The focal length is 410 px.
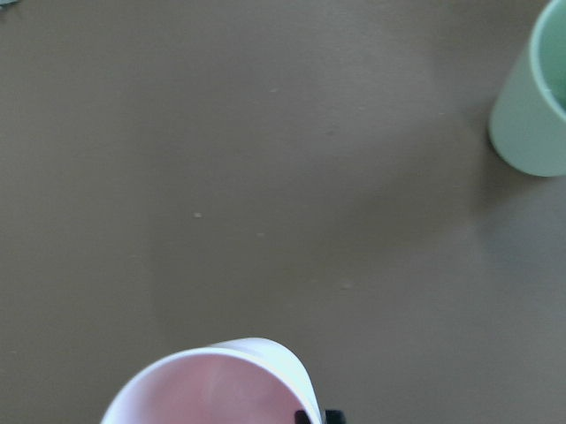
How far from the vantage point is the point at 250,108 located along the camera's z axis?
0.262 m

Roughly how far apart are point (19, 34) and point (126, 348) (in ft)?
0.774

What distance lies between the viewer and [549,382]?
0.216 meters

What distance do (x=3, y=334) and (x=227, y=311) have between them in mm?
148

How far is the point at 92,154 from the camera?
0.271m

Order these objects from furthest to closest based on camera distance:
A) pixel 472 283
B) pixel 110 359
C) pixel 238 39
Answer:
pixel 238 39, pixel 110 359, pixel 472 283

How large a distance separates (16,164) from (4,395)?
0.149 meters

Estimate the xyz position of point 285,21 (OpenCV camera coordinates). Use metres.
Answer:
(0.001, -0.124, 0.268)

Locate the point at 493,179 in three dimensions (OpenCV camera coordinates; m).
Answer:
(0.121, -0.018, 0.236)

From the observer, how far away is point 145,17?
28.2 centimetres

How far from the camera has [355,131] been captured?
25.1cm

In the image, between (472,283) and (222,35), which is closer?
(472,283)

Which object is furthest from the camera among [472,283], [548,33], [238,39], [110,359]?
[238,39]

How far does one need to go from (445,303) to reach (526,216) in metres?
0.067

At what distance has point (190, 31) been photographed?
0.906 ft

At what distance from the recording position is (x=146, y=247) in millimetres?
257

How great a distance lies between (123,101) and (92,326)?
0.147 m

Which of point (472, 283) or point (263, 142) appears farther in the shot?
point (263, 142)

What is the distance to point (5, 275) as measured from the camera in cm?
26.6

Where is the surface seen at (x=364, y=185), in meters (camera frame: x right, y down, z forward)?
(0.048, -0.015, 0.245)

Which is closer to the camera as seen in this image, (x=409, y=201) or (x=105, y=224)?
(x=409, y=201)

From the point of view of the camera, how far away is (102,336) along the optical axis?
25.2cm

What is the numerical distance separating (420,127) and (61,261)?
24.0 cm
